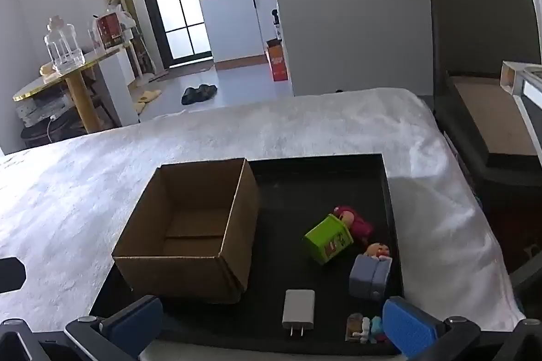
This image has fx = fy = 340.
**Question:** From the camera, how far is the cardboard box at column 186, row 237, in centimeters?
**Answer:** Maybe 50.5 centimeters.

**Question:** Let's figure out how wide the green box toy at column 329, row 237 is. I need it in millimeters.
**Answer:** Looks like 55 millimeters.

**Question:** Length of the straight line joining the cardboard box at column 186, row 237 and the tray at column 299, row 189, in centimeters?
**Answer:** I get 19.4 centimeters.

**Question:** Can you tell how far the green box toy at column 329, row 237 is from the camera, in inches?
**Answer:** About 16.3 inches from the camera.

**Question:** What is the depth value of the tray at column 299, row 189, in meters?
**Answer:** It's about 0.556 meters away.

